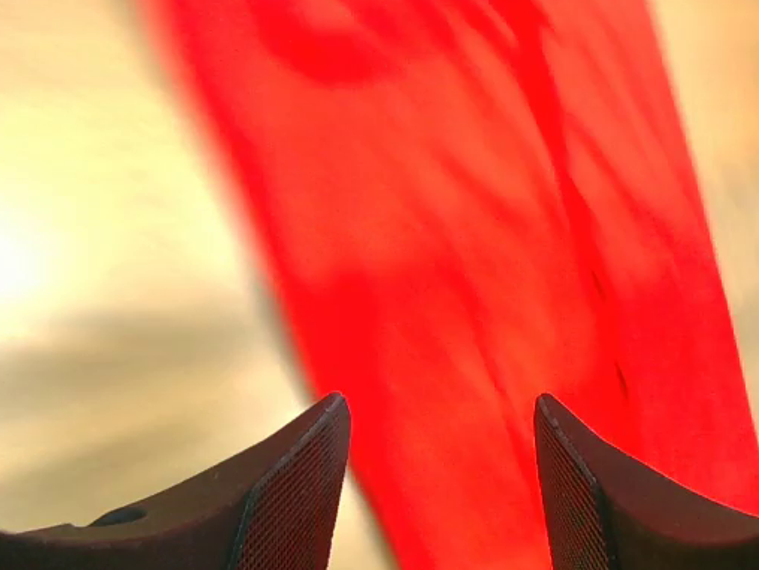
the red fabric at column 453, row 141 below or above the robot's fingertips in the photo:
above
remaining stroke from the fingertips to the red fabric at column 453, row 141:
15.8 centimeters
